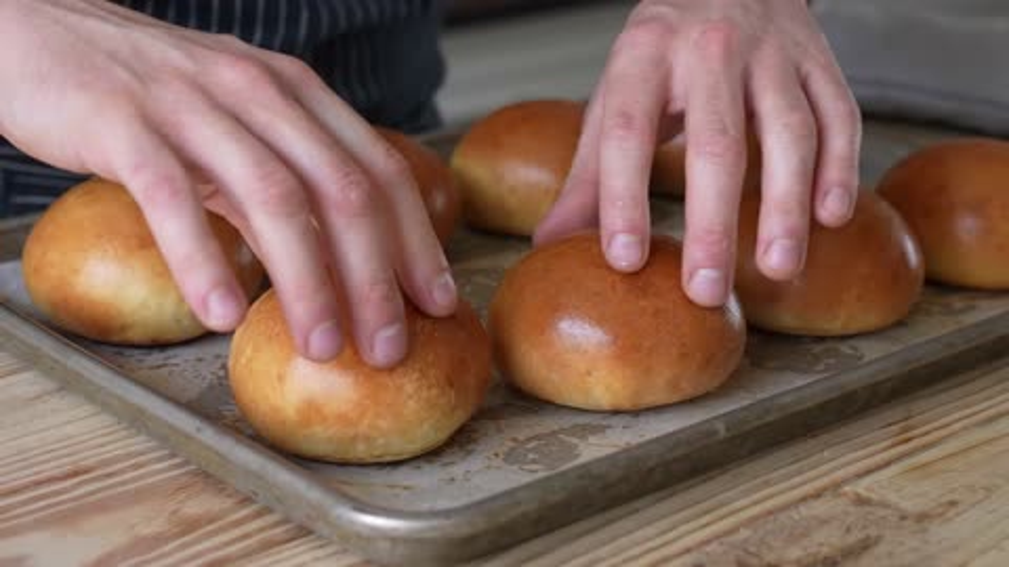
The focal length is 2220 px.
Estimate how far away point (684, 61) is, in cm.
85.1
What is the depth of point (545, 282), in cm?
82.3
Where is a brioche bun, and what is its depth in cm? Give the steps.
Pixel: (360, 389)
Opposite edges: (232, 389), (488, 385)
Apparent size = √((488 - 232)² + (389 - 385)²) = 256 px
Actual size ≈ 8.8 cm
Depth = focal length × actual size / apparent size = 2220 × 8.8 / 256 = 76.3 cm
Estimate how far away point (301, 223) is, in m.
0.729
